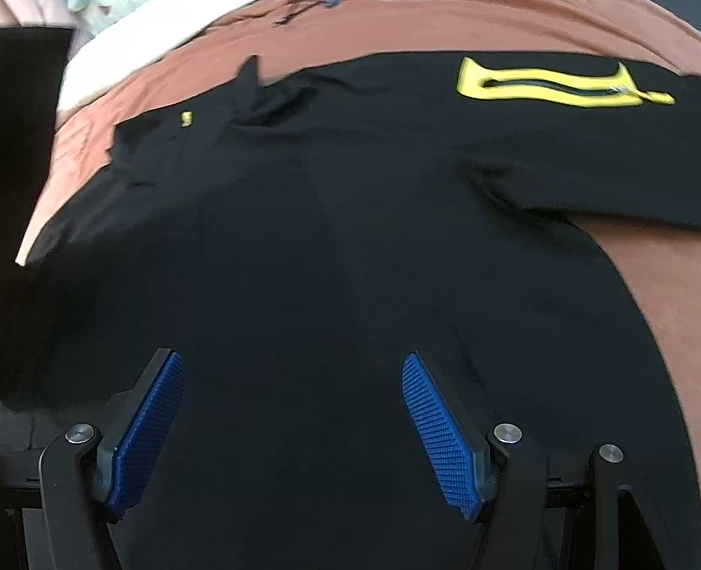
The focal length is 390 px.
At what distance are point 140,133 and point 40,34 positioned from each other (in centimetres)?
34.1

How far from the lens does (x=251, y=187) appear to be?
32.6cm

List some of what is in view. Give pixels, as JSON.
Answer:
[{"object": "large black shirt", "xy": [330, 220]}]

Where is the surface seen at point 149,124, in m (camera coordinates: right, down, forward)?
(-0.266, -0.214, 0.449)

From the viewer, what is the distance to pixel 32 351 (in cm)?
29.2

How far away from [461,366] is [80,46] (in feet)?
5.387

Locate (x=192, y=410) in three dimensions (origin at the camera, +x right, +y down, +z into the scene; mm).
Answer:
(-104, 86, 242)

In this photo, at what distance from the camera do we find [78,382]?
26.6cm

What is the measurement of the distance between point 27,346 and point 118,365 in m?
0.141

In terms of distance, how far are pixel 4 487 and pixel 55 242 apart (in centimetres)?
45.4

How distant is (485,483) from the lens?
0.068m

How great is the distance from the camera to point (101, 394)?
25.7cm

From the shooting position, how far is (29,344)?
29.6 cm

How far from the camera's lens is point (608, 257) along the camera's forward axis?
222 mm

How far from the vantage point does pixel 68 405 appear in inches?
10.08
